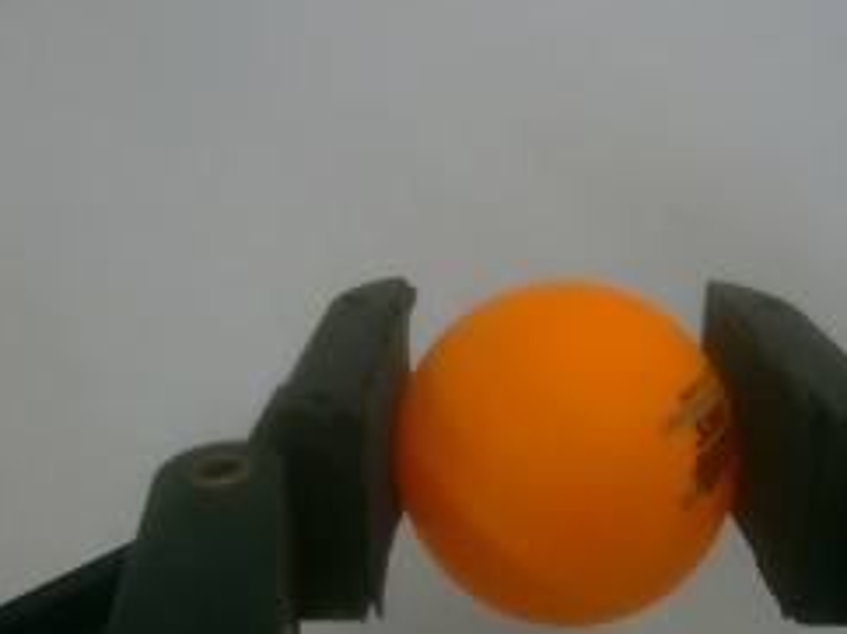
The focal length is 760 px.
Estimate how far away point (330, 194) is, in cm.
20.4
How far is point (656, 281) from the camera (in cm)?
19.1
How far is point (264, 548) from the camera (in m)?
0.057
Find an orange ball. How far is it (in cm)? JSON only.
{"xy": [565, 446], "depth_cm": 7.3}
